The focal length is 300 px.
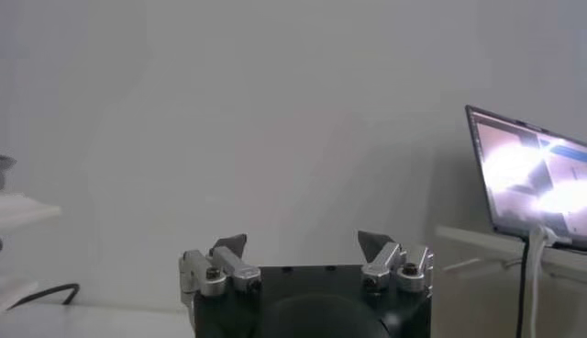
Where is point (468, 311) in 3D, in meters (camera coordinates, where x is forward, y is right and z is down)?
(0.577, 0.334, 0.264)

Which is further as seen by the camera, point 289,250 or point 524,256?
point 289,250

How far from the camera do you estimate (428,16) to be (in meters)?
0.681

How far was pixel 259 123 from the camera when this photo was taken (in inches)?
22.57

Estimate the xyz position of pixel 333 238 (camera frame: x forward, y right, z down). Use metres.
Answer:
(0.606, 0.076, 0.128)

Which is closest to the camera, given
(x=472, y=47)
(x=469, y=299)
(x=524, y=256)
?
(x=524, y=256)

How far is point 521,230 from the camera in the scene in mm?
516

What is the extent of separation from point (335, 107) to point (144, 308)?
503 millimetres

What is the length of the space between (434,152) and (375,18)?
1.043 ft

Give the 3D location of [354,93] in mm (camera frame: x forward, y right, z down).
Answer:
(630, 123, -169)

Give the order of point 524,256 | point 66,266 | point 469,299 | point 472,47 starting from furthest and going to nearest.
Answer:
1. point 472,47
2. point 469,299
3. point 66,266
4. point 524,256

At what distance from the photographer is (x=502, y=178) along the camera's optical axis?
56.0 centimetres

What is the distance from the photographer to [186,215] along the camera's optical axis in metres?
0.531

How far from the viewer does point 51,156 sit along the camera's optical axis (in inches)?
18.98

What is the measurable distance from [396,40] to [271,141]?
0.362 m

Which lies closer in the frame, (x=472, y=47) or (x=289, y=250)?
(x=289, y=250)

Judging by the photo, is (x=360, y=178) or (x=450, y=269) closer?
(x=450, y=269)

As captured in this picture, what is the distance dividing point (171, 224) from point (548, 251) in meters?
0.547

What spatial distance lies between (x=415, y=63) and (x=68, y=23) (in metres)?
0.664

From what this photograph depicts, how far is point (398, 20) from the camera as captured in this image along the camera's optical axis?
65.8cm

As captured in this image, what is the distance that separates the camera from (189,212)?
0.532 meters

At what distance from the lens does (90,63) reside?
0.500 m

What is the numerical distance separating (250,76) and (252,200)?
23.3 centimetres
